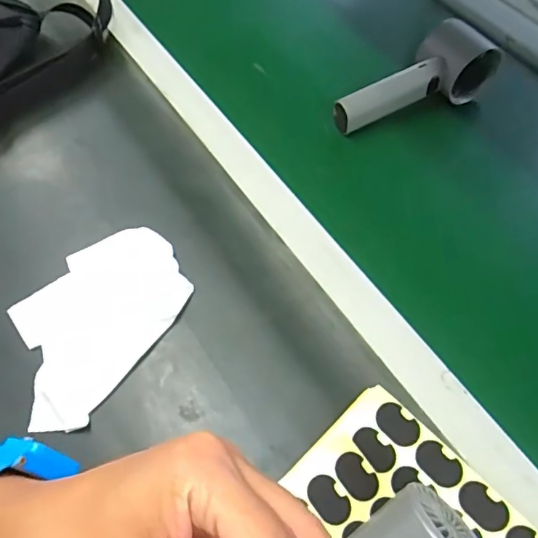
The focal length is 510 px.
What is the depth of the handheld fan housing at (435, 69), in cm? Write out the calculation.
Opposite edges: (344, 135), (480, 33)
Real size ≈ 15.7 cm
Size in pixels = √((480 - 344)² + (135 - 33)²) = 170 px
Distance from the camera = focal length · real size / size in pixels = 510 · 15.7 / 170 = 47.1 cm
